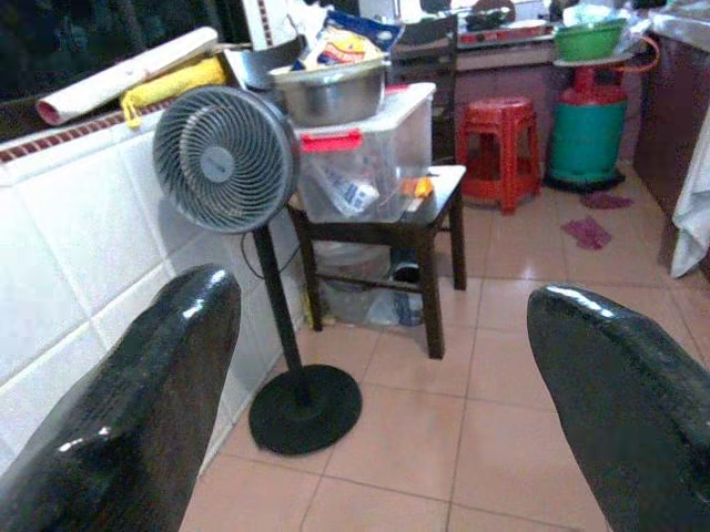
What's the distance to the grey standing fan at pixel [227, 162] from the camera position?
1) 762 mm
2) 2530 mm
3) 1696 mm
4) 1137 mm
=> 1
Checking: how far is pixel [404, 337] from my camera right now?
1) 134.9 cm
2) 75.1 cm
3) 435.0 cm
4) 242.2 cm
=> 1
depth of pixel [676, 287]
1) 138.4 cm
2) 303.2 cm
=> 1
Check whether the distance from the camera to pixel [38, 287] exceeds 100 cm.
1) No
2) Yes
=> 1
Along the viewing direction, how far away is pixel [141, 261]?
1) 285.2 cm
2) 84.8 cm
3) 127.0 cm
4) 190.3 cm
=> 2
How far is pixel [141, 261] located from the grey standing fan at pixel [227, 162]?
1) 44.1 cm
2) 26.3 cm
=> 2
